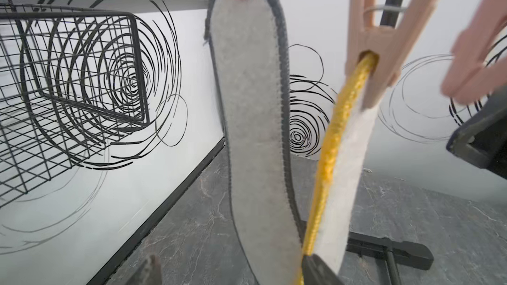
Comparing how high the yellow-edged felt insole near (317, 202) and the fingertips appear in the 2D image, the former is higher.
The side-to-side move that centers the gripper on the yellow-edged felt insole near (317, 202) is 1.5 inches to the right.
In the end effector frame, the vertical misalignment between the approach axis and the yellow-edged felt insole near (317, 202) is 0.5 inches up.
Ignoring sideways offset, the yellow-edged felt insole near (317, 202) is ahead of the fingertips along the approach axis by 0.8 inches.
